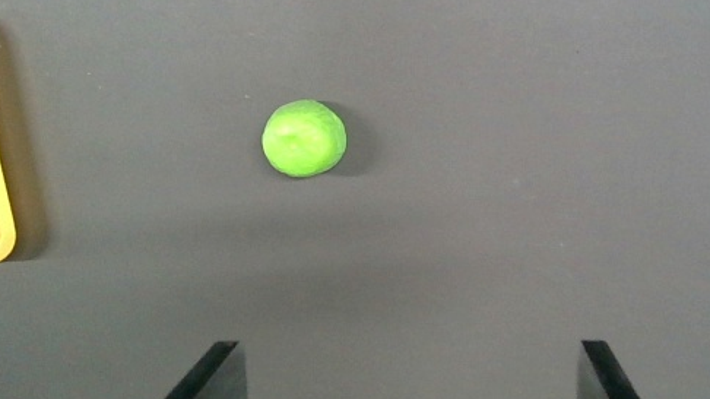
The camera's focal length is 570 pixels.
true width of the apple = 8.0 cm.
